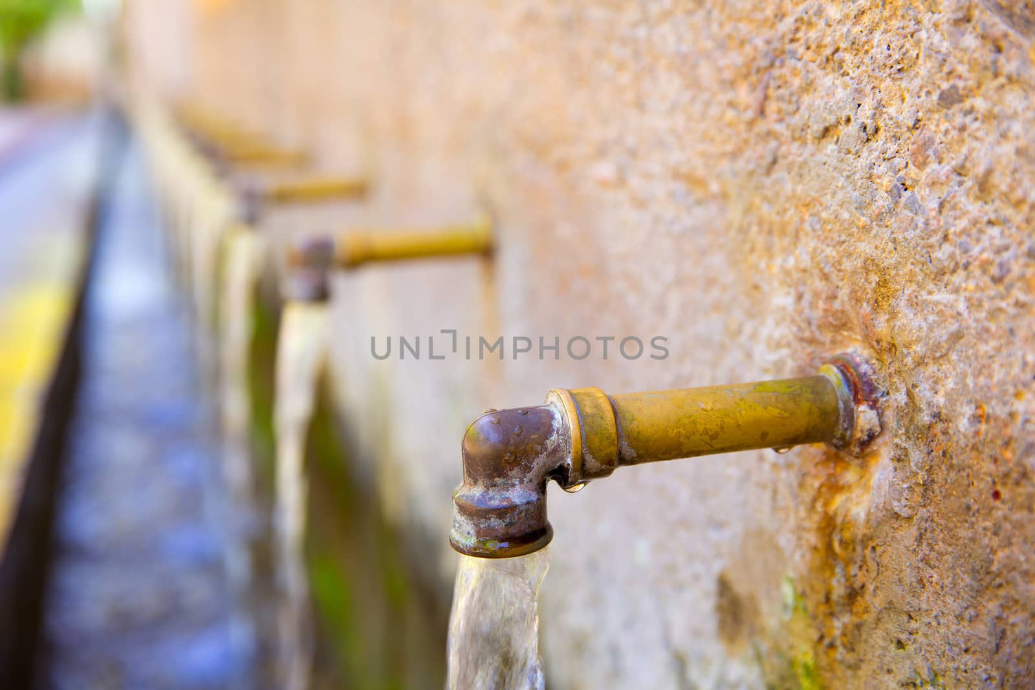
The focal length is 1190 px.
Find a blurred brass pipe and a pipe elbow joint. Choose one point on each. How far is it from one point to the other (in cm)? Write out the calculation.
Blurred brass pipe: pixel (377, 251), depth ≈ 65.8 cm
Pipe elbow joint: pixel (510, 481), depth ≈ 38.8 cm
Difference in the image plane ≈ 12.2 cm
Depth difference = 65.8 − 38.8 = 27.0 cm
Distance = √(difference in the image plane² + depth difference²) = √(12.2² + 27.0²) = 29.6 cm
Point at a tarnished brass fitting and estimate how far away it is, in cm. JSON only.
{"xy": [639, 439], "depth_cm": 39.5}
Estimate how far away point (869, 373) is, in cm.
41.5
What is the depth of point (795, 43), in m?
0.427
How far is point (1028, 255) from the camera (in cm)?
35.9
